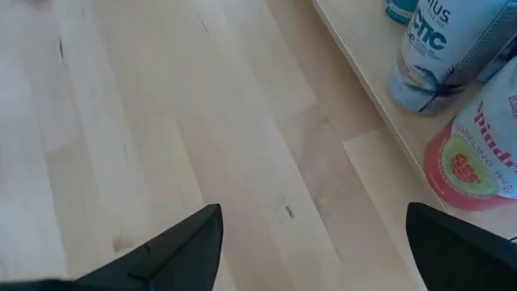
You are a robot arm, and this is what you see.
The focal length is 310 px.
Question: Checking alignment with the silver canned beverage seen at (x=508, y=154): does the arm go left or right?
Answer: Right.

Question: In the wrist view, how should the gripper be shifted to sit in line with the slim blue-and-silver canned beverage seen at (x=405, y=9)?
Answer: Right 9.3 centimeters, up 9.1 centimeters.

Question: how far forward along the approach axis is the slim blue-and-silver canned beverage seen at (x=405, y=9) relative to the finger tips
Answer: Approximately 19.9 centimeters.

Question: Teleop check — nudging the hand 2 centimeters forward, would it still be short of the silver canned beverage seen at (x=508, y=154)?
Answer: Yes.

